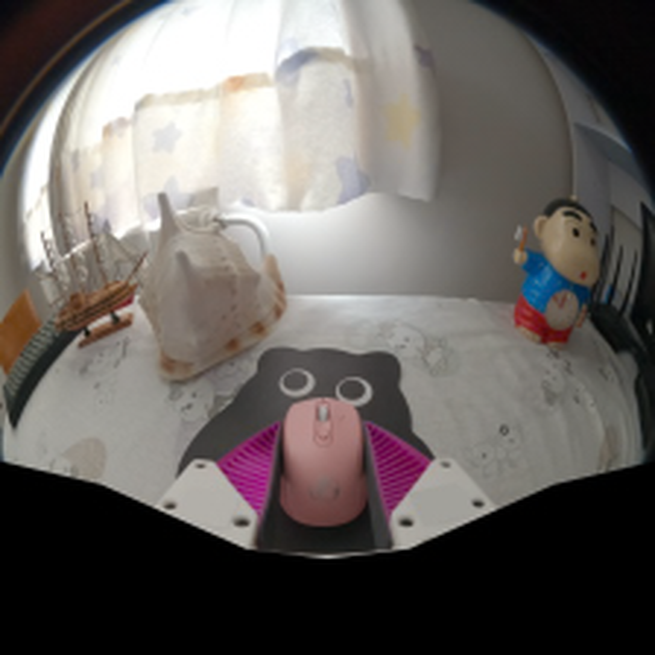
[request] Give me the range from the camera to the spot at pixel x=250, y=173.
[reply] 41cm.
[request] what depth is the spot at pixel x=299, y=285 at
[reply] 65cm.
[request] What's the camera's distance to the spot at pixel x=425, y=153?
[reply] 36cm.
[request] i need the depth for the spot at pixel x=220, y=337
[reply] 27cm.
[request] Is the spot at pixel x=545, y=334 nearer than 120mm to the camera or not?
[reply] Nope.
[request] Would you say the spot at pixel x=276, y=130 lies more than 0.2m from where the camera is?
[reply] Yep.
